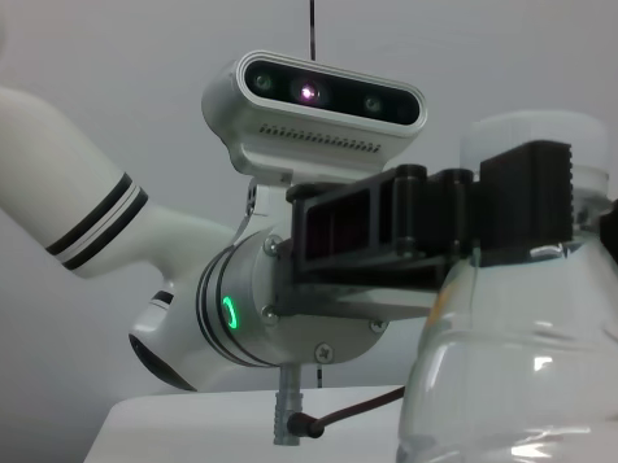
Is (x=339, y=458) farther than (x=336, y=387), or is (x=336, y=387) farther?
(x=336, y=387)

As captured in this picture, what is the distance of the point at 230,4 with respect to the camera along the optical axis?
70.1cm

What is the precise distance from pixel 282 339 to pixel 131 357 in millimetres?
476

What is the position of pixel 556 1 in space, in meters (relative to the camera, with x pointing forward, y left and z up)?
(0.720, -0.226, 0.211)

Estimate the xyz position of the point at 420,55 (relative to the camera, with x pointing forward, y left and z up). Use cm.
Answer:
(72.5, -10.3, 16.3)

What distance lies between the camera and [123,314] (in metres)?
0.723

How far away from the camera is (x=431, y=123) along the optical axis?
735 mm

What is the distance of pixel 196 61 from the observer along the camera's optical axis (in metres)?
0.702

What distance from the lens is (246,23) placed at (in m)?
0.705

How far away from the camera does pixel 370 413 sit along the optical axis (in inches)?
27.32

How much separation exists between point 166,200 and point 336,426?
250 mm

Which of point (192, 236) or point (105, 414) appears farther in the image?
point (105, 414)

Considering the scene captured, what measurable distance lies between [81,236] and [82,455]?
0.437m

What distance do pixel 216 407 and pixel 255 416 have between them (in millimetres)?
43

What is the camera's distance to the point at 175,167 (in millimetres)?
710

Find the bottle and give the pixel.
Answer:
(542, 432)

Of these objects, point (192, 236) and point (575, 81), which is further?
point (575, 81)

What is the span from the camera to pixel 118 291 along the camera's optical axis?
71.8cm
